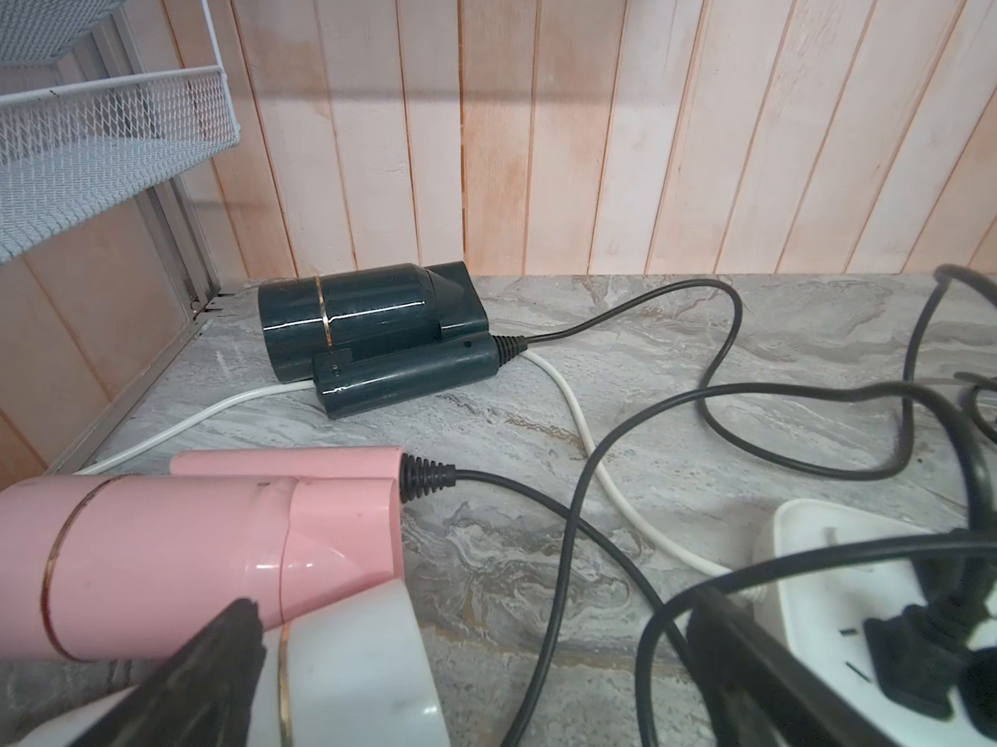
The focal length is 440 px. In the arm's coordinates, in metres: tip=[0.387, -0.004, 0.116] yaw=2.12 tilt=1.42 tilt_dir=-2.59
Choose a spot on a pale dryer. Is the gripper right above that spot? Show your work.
Pale dryer: at (349, 676)
Where the gripper would land: below the picture
Offset right in the picture ≈ -0.036 m
Offset up in the picture ≈ 0.003 m
Picture right, in the arm's axes = (cos(yaw), sin(yaw)) = (cos(2.12), sin(2.12)) = (-0.522, 0.853)
Picture up, in the arm's axes = (-sin(yaw), cos(yaw)) = (-0.853, -0.522)
Move = offset right · picture right + offset up · picture up = -0.036 · (-0.522, 0.853) + 0.003 · (-0.853, -0.522) = (0.016, -0.032) m
Goal = tip + move = (0.387, -0.004) + (0.016, -0.032) = (0.403, -0.036) m
Length of the move = √(0.016² + (-0.032)²) = 0.036 m
Lined up (within 0.02 m)? 0.036 ≥ 0.02, so no
